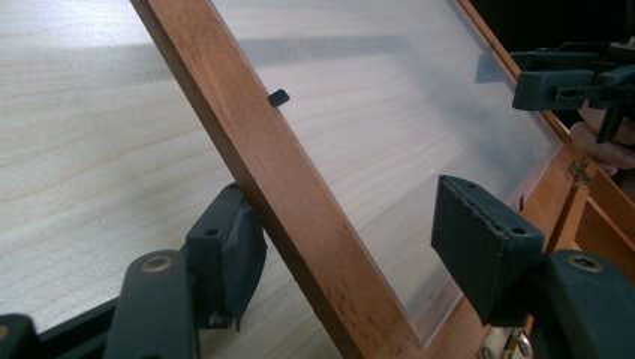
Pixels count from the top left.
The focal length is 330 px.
### Find the depth of the rail seen at <277, 195>. Round it. Write "missing" for anything that's not in the picture.
approximately 8 centimeters

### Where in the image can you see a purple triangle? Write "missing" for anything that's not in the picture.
missing

### I'd like the distance from the camera to point <3, 138>. Round it.
approximately 11 centimeters

### Where along the depth axis is point <144, 118>, counting from the camera? Round it.
approximately 14 centimeters

